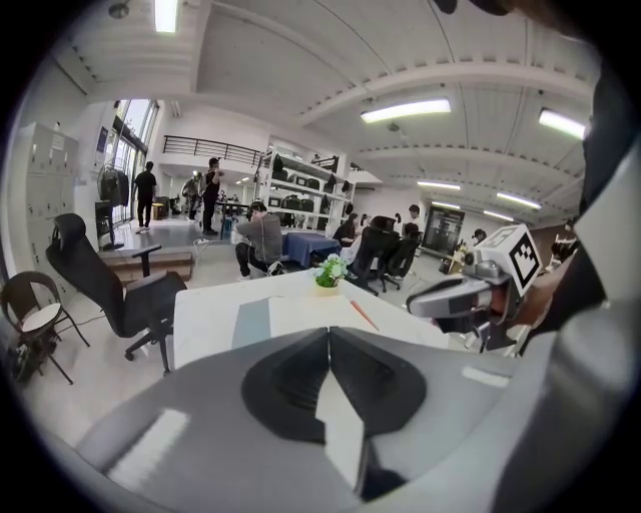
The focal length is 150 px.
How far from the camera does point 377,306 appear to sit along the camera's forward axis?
56.9cm

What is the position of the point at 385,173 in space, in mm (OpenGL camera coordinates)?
(2070, 2734, -4519)

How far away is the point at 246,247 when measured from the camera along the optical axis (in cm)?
177.4

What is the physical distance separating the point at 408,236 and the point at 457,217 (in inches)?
185.44

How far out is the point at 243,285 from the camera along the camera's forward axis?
558 mm

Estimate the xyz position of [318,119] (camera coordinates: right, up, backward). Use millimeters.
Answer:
(-87, 2631, -2351)

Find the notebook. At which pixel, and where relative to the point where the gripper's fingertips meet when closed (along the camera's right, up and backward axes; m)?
(300,316), offset (-0.060, -0.087, -0.221)

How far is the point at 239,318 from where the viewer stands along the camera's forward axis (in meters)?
0.31

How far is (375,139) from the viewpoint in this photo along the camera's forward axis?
2.79 meters

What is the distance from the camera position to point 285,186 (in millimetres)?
2372

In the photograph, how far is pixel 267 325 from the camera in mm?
287

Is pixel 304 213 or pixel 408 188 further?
pixel 408 188

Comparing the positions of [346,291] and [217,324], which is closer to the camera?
[217,324]

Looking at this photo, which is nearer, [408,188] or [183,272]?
[183,272]

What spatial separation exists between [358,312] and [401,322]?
0.23 meters

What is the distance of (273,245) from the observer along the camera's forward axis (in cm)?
175.0

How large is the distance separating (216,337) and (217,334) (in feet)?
0.04

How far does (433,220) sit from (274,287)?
21.249ft
